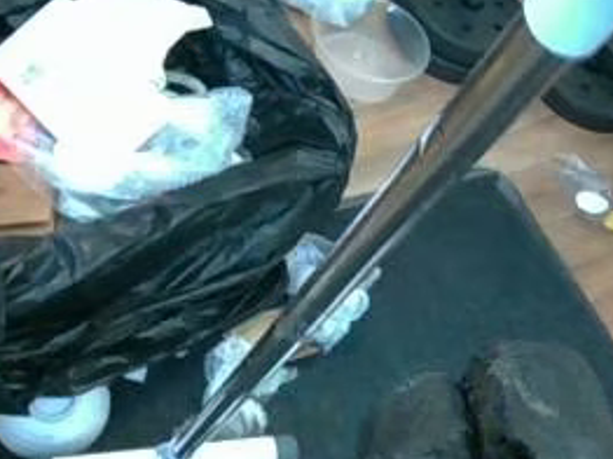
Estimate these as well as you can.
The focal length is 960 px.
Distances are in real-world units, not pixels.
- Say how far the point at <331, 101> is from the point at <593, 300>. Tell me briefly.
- Around 45.6 centimeters.
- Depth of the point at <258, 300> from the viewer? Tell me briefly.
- The point at <258, 300> sits about 90.4 centimeters away.
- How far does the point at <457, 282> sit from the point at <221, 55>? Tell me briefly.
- I'd say 37.0 centimeters.
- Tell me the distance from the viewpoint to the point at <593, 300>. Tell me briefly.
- Maybe 111.9 centimeters.
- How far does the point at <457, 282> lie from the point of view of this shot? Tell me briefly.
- It's about 105.2 centimeters away.
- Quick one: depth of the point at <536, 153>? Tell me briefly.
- It's roughly 122.9 centimeters from the lens.
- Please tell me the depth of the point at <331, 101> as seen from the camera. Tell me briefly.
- 87.3 centimeters, roughly.
